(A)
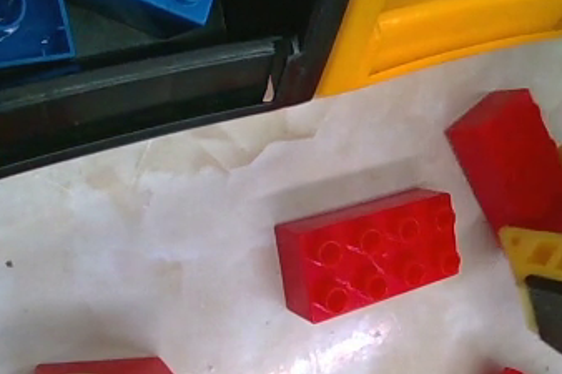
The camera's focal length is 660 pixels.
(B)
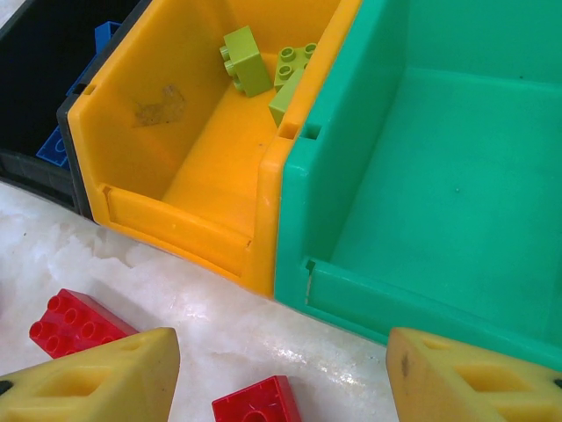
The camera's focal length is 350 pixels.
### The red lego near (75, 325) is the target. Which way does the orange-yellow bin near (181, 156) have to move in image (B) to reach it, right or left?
Left.

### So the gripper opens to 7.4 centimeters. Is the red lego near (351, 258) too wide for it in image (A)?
No.

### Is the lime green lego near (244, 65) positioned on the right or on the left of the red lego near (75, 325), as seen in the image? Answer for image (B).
Right.

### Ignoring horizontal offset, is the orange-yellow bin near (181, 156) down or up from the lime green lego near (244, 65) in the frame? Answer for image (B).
Down.

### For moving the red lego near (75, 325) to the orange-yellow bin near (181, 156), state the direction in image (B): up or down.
Up.

